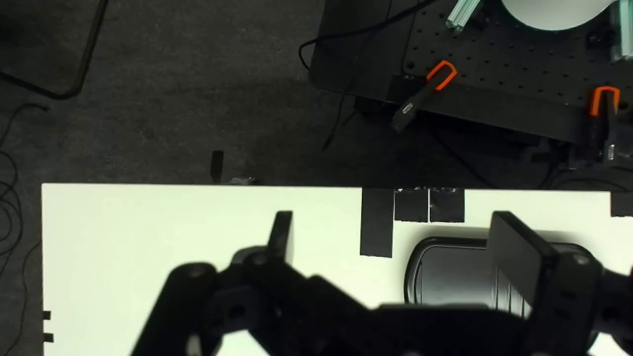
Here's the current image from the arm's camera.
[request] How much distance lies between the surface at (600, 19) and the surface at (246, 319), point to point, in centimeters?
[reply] 60.4 cm.
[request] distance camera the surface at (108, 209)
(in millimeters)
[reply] 678 mm.
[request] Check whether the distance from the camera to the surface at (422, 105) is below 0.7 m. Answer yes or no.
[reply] Yes.
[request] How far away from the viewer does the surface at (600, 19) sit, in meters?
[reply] 0.486 m.
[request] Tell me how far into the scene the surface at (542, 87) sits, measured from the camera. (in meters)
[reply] 0.508 m.
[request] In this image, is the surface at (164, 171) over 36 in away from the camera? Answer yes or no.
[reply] Yes.
